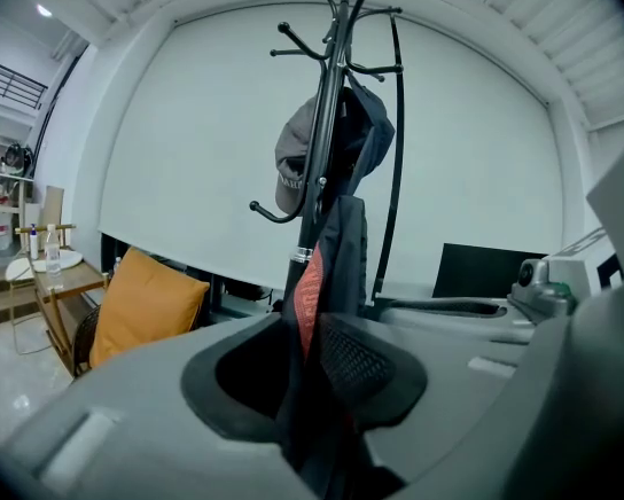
**Who is nearer to the camera, the rack at (328, 88) or the point at (408, 317)? Answer in a sentence.**
Comparing how far the rack at (328, 88) and the point at (408, 317) are from the camera, the nearer is the point at (408, 317).

**I'd like the distance from the camera to the point at (462, 187). I need it in centimetres. Answer in a sentence.**
Measured from the camera, the point at (462, 187) is 63.0 cm away.

**Which is the far one, the point at (180, 241) or the point at (288, 139)? Answer in a sentence.**
Depth comparison of the point at (180, 241) and the point at (288, 139): the farther is the point at (180, 241).

**How far from the camera would you say the point at (317, 135) is (centimetres)? Answer in a sentence.**
The camera sees the point at (317, 135) at a depth of 25.9 cm.

